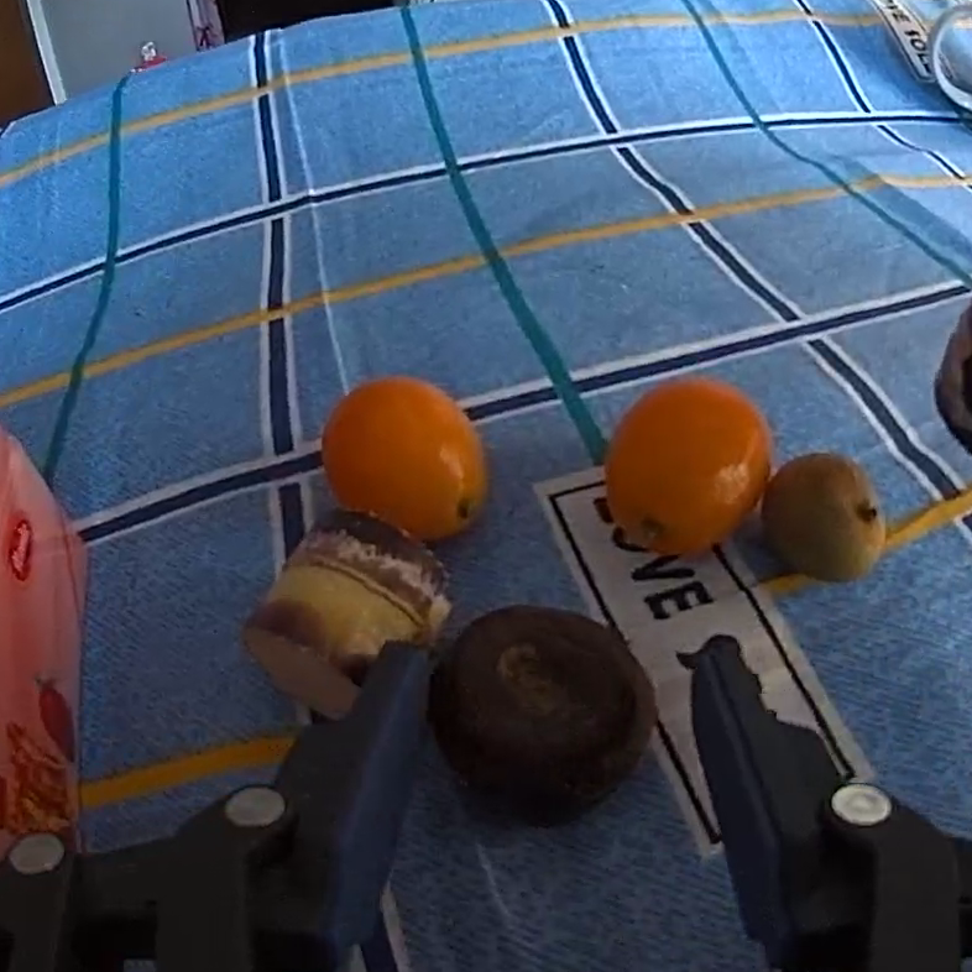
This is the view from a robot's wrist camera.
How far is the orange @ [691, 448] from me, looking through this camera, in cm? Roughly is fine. 15
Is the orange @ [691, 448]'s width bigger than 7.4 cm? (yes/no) no
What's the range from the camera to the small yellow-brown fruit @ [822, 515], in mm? 146
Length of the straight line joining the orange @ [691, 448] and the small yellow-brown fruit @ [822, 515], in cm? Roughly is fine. 3
